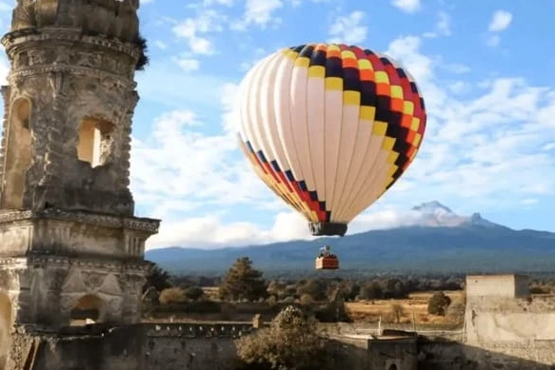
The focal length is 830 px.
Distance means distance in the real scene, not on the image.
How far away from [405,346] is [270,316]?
15118 millimetres

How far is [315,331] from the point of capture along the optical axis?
91.9 ft

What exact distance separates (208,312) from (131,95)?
69.1 feet

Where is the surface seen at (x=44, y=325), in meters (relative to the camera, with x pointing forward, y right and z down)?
(23.47, -6.66, 4.03)

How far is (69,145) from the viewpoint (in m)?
25.5

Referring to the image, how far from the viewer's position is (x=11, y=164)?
26.8m

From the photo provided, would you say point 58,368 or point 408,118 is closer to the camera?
point 58,368

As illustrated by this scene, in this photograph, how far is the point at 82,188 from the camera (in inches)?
1002

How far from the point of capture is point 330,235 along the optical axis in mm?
27126

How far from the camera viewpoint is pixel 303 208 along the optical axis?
2729 centimetres

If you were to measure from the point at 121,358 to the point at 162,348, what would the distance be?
1.86 meters

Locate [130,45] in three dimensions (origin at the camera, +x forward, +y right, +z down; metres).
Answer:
(26.61, -4.73, -4.51)

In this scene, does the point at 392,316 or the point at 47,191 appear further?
the point at 392,316

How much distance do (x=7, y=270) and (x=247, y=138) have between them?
336 inches

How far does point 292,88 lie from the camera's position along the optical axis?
25548mm

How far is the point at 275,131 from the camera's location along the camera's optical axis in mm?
25859

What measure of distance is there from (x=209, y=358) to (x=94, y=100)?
888 cm

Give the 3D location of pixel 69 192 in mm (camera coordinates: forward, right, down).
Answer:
(25066, -6351, 232)

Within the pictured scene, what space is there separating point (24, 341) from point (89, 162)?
681 centimetres

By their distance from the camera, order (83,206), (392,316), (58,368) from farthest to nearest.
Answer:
(392,316) > (83,206) > (58,368)

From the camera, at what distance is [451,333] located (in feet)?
94.6

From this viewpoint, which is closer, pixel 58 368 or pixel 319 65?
pixel 58 368

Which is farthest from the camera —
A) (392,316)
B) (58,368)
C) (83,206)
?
(392,316)
